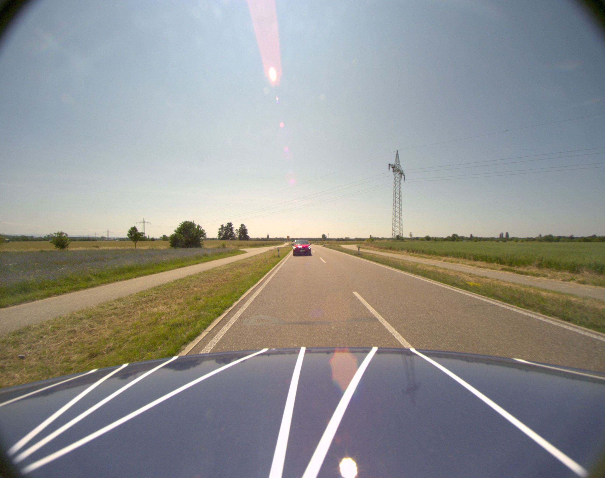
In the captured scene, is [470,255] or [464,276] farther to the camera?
[470,255]

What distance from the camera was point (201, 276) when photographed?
10.6 meters

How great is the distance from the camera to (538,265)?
35.2ft

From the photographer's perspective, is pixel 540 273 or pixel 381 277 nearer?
pixel 381 277

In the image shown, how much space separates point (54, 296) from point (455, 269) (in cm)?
1760

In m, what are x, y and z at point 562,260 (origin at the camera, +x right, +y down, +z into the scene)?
(12.99, 0.96, 10.66)

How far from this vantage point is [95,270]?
404 inches

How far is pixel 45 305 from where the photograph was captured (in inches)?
255

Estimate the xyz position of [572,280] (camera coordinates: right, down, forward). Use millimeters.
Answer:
(10464, 1515, 8262)

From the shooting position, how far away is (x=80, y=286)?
27.5 feet

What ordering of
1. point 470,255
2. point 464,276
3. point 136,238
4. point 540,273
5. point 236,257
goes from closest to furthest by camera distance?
point 464,276 → point 540,273 → point 470,255 → point 236,257 → point 136,238

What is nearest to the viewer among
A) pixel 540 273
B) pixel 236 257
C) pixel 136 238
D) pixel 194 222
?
pixel 540 273

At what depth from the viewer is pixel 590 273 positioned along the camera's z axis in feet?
28.8

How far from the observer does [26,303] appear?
635 centimetres

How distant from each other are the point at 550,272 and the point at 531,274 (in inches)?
77.2

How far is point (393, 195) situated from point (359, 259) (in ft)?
180

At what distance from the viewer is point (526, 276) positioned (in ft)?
31.3

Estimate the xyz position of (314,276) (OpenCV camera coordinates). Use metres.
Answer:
(0.48, 1.57, 9.48)

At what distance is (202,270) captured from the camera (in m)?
13.1

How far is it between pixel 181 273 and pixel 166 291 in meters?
5.40

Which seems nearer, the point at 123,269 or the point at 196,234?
the point at 123,269

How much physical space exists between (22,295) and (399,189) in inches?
2731

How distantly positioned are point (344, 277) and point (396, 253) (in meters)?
16.1
